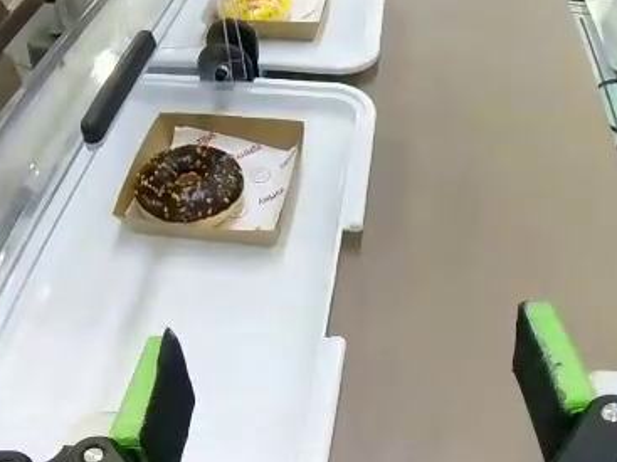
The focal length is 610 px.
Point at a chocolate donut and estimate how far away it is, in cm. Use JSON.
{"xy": [189, 185], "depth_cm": 50.7}
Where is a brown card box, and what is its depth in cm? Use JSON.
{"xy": [283, 135], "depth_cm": 56.1}
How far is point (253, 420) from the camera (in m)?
0.385
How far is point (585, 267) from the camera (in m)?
0.463
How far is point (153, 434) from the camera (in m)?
0.105
